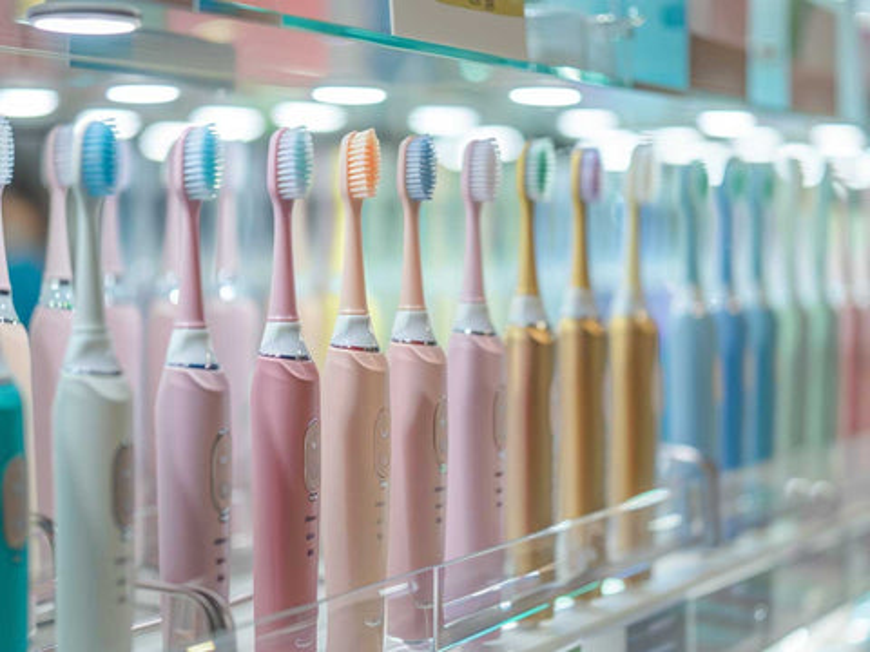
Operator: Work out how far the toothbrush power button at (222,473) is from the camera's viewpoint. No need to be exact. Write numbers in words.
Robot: Eight hundred six millimetres
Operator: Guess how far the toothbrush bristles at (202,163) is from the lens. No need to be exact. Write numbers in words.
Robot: Seven hundred ninety-five millimetres
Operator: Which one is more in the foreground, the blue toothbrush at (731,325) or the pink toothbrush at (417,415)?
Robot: The pink toothbrush
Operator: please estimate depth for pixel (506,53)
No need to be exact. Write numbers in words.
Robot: Nine hundred thirty-two millimetres
